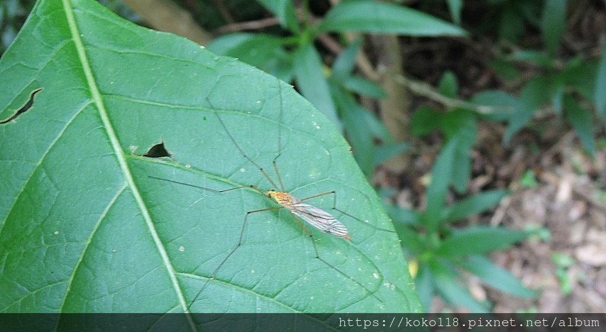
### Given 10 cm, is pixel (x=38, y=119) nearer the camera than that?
no

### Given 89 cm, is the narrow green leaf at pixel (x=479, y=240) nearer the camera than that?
yes

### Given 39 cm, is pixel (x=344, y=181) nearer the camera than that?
yes

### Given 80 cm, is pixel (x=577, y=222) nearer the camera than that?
yes

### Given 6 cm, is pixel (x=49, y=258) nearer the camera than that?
no

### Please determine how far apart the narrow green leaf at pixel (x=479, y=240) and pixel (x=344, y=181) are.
around 26.5 cm

